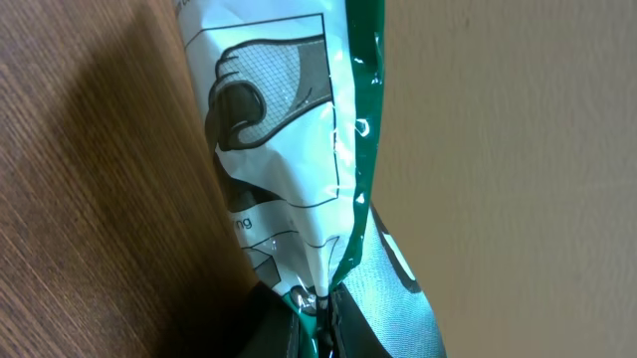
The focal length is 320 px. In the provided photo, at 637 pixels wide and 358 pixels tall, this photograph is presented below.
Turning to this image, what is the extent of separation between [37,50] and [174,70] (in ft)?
0.229

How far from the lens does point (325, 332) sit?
0.074 meters

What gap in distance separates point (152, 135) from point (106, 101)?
0.027 meters

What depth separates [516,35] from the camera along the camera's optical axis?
0.201m

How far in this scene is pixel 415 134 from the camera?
0.250 meters

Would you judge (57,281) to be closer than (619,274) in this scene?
Yes

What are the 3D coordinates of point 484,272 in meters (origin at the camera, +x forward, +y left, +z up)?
(0.275, -0.144, -0.081)

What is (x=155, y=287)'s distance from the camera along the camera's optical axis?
15.8cm

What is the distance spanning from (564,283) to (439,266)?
0.093 metres

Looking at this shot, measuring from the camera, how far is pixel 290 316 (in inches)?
2.78

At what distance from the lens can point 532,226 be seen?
244 mm

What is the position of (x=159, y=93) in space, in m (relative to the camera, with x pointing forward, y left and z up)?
(0.181, 0.088, 0.047)

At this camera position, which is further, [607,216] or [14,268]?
[607,216]

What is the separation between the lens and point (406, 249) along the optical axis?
295mm

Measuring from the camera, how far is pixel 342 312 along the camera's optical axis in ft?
0.234

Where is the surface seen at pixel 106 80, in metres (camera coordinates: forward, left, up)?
(0.155, 0.101, 0.047)

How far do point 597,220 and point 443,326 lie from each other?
16.4cm

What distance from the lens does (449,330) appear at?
31.4 cm

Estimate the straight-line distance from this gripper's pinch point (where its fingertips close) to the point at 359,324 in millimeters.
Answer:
30

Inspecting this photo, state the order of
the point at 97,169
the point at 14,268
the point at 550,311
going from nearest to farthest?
1. the point at 14,268
2. the point at 97,169
3. the point at 550,311

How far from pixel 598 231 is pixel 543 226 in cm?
3.3

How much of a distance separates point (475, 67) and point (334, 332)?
21.1cm

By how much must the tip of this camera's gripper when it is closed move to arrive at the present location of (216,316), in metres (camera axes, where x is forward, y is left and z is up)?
(0.093, 0.058, -0.046)

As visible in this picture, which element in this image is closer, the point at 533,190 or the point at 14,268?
the point at 14,268

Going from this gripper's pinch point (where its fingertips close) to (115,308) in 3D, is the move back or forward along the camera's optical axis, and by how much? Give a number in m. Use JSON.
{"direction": "forward", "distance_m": 0.045}

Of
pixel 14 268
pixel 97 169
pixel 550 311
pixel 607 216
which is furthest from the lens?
pixel 550 311

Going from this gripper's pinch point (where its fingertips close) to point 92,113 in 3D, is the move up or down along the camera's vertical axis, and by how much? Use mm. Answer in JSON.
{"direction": "up", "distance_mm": 64}
